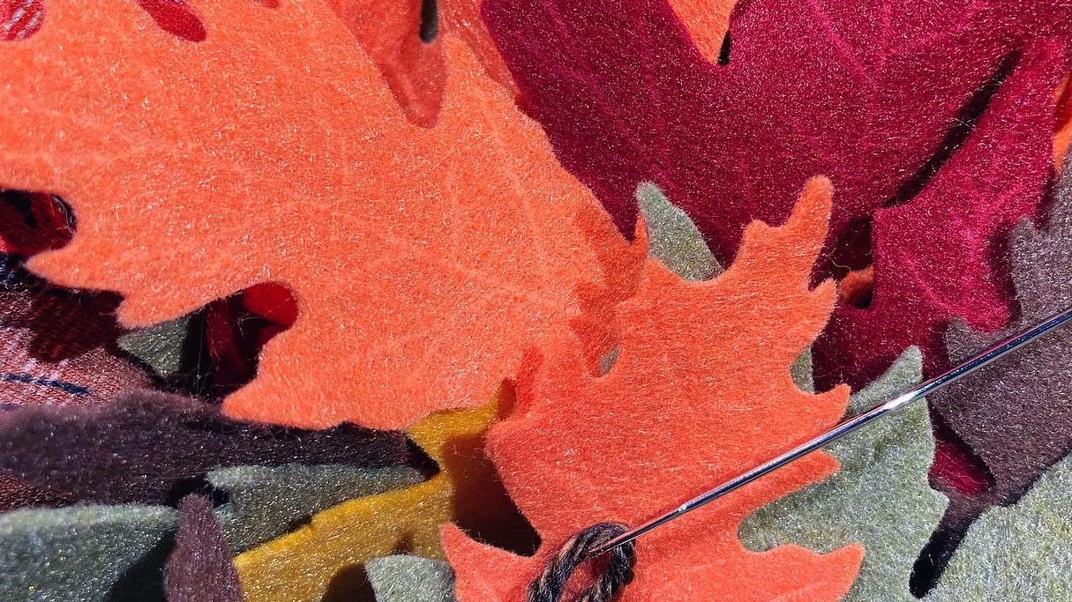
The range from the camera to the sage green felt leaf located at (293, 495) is 149 mm.
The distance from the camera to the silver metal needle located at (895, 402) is 144 mm.
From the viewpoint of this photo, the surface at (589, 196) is 157 mm away.
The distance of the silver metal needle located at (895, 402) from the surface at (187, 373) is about 67 mm.
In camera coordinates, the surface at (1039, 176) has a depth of 154 mm.
